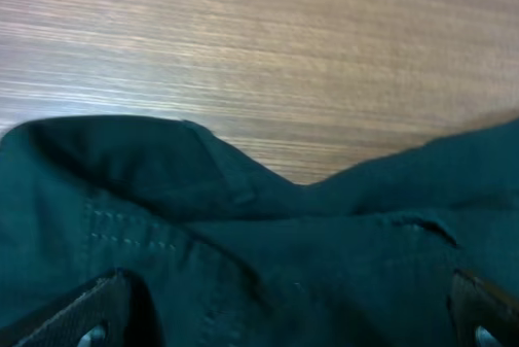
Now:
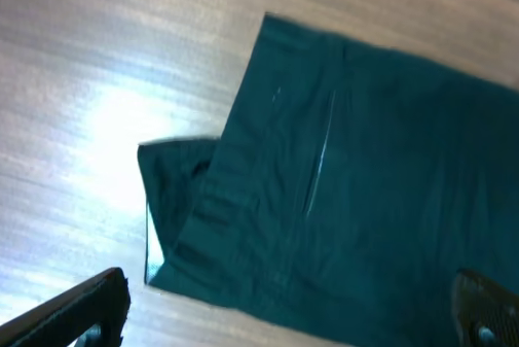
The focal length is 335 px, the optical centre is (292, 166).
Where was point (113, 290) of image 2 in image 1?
on the gripper
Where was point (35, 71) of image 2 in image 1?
out of view
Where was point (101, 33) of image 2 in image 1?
out of view
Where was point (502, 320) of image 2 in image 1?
on the gripper
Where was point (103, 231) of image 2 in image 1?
out of view
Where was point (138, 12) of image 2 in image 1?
[11, 25]
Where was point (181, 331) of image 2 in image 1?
out of view
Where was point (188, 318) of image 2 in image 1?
out of view
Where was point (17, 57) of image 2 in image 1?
out of view
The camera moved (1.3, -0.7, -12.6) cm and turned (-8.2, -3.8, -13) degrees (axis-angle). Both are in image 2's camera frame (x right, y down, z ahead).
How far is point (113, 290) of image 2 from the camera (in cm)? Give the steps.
Same point in image 1: it moves with the camera, so can't triangulate
Estimated depth ≈ 8.7 cm
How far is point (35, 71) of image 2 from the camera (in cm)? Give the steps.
Same point in image 1: out of view, so can't triangulate
Estimated depth ≈ 32.4 cm
